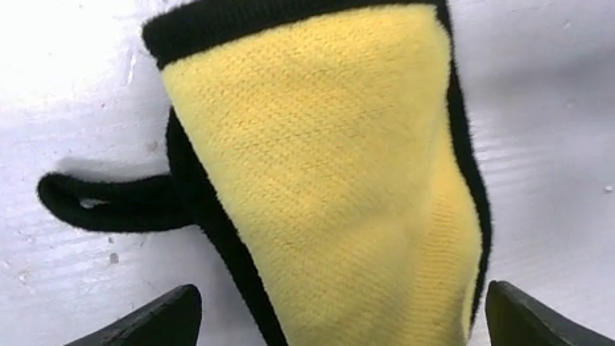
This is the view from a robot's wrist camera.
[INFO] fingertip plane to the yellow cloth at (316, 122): 0.8 centimeters
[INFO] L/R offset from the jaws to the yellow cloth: left: 0.4 centimeters
